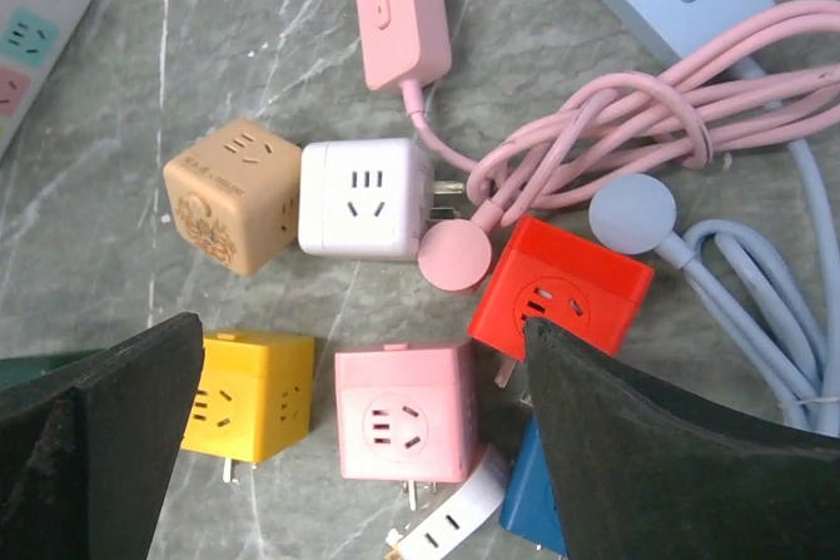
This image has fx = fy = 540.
In a Ken Burns effect going from the tan cube seen at [233, 174] to the pink cube socket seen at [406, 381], does the view drift left or right?

right

Suppose a gust pushed the yellow cube seen at [248, 421] leftward in the camera's view. Would that bring it nearer to the pink cube socket side to side?

no

If the tan cube seen at [233, 174] were slid sideways to the nearer side edge of the photo, which edge would it reach, right or left?

left

Should the camera swing left or right to carry the yellow cube seen at [248, 421] away from the centre of the view?

right

